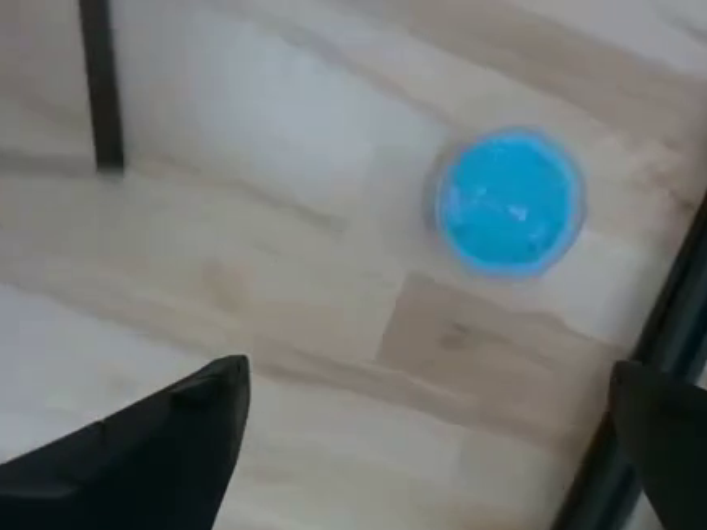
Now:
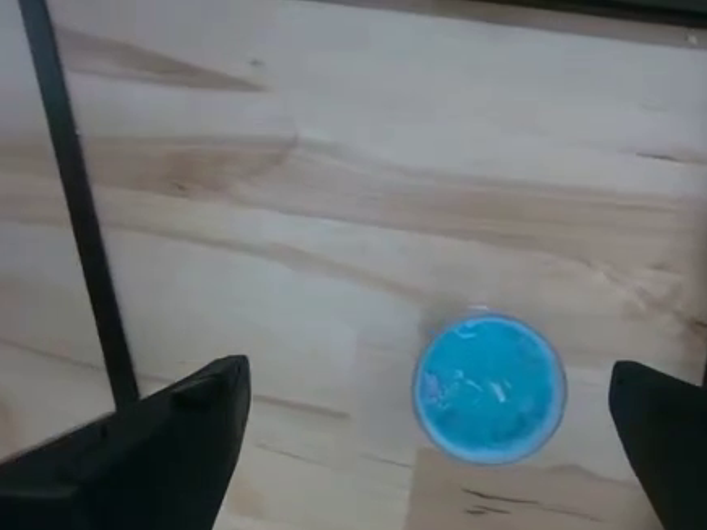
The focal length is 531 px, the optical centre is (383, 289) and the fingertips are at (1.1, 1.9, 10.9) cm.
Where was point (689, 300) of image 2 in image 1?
[686, 182]
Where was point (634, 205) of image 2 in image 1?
[664, 77]
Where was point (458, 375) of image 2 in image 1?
[479, 192]
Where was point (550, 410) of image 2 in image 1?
[557, 243]
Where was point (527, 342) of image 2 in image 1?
[554, 172]
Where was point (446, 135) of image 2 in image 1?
out of view
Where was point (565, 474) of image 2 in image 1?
[539, 320]
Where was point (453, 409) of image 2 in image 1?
[468, 224]
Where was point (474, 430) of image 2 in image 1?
[485, 245]
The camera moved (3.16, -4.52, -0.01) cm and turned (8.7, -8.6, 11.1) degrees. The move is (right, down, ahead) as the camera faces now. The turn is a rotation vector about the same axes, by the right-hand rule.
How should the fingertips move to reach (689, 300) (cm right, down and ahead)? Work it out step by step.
In image 1: (686, 182)
Lens distortion: small
With the camera's turn undone = (686, 182) rotated by (-8.7, 8.6, -11.1) degrees = (769, 189)
Shift in y = 189 - 300 = -111 px
Pixels from centre = 189 - 289 = -100 px
Depth = (focal length * move down - pixels from centre * move ahead) / shift = (531 * (-4.52) - (-100) * (-0.01)) / (-111) = (-2400.12 - 1) / (-111) = -2401.12 / (-111) = 21.6 cm
Right of the camera: about 12.6 cm
Down from the camera: about 0.5 cm
Offset = (right, down, depth) - fingertips = (12.6, 0.5, 21.6) - (1.1, 1.9, 10.9) = (11.5, -1.4, 10.7) cm
Would the fingertips close on that exact spot? no
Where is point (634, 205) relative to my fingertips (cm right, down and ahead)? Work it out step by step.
In image 1: (664, 77)
Lens distortion: small
With the camera's turn undone = (664, 77) rotated by (-8.7, 8.6, -11.1) degrees = (713, 93)
Shift in y = 93 - 205 = -112 px
Pixels from centre = 93 - 289 = -196 px
Depth = (focal length * move down - pixels from centre * move ahead) / shift = (531 * (-4.52) - (-196) * (-0.01)) / (-112) = (-2400.12 - 1.96) / (-112) = -2402.08 / (-112) = 21.4 cm
Right of the camera = (x - centre x) * depth / focal length = (634 - 383) * 21.4 / 531 = 10.1 cm
Down from the camera = (y - centre y) * depth / focal length = (205 - 289) * 21.4 / 531 = -3.4 cm
Offset = (right, down, depth) - fingertips = (10.1, -3.4, 21.4) - (1.1, 1.9, 10.9) = (9.0, -5.3, 10.5) cm
Would the fingertips close on that exact spot? no
